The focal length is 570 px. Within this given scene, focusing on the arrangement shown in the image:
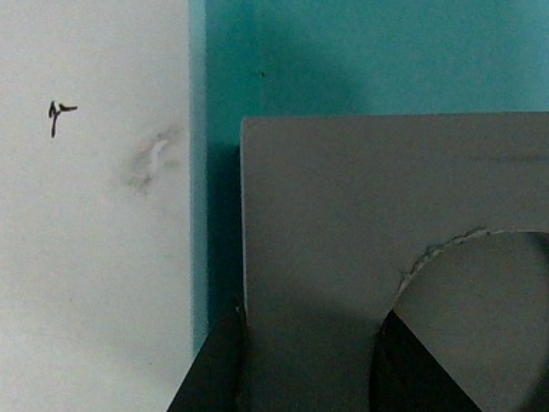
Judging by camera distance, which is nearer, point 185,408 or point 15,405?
point 185,408

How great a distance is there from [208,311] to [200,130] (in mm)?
40

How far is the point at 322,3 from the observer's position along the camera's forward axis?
0.753 ft

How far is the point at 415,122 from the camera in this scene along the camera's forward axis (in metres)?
0.094

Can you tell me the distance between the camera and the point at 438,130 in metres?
0.094

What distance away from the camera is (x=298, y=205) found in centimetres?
9.3

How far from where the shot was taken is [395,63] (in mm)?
229

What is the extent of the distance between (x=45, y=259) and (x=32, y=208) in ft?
0.073

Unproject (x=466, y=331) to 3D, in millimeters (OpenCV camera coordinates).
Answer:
(35, 23, 108)

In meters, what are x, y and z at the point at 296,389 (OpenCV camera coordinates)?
(0.003, 0.029, 0.091)

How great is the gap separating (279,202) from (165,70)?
0.159 m

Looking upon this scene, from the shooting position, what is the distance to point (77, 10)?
0.237 metres

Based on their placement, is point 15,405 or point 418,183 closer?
point 418,183

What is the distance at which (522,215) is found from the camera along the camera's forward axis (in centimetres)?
9.4

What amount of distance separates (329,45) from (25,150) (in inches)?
5.28

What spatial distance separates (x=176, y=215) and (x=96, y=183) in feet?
0.119

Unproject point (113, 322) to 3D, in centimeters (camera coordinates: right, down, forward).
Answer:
(-6.5, 4.7, 23.0)

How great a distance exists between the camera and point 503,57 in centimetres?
22.9

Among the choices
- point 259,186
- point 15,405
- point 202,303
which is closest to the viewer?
point 259,186

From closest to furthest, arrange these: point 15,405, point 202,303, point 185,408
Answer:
1. point 185,408
2. point 202,303
3. point 15,405

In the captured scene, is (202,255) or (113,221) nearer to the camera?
(202,255)

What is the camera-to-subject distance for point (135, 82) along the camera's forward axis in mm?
234

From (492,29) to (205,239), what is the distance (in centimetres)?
16.6
